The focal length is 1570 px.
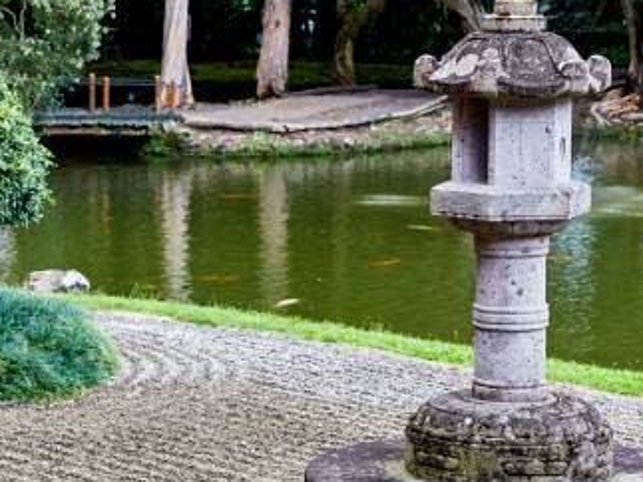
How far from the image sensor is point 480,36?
614 cm

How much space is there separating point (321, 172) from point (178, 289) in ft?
37.9

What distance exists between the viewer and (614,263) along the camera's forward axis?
1622cm

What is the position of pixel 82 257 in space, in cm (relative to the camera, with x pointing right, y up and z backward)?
(-255, -18, -1674)

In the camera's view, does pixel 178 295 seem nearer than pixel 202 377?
No

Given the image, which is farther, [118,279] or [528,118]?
[118,279]

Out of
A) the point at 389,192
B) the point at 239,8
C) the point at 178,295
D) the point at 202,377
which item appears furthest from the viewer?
the point at 239,8

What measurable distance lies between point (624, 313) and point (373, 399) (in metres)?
5.10

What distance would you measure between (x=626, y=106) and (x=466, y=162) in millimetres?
27836

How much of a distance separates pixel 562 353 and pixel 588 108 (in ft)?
76.8

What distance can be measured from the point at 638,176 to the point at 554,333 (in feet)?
42.4

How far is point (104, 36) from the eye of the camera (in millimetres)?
42184

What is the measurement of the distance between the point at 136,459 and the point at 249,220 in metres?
12.5

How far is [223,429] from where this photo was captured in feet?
26.6

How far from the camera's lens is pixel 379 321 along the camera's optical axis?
13.3m

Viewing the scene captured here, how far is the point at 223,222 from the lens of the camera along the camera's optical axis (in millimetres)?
19550

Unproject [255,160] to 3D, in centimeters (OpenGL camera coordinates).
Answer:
(-118, 144, -2815)

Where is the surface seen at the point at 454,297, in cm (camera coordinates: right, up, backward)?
(122, -52, -1441)

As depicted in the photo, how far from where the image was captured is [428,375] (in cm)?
973

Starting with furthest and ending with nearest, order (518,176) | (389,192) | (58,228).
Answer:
(389,192) > (58,228) > (518,176)

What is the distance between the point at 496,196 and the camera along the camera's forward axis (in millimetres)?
5938

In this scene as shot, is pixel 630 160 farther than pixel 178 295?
Yes

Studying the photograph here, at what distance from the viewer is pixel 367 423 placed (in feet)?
27.5
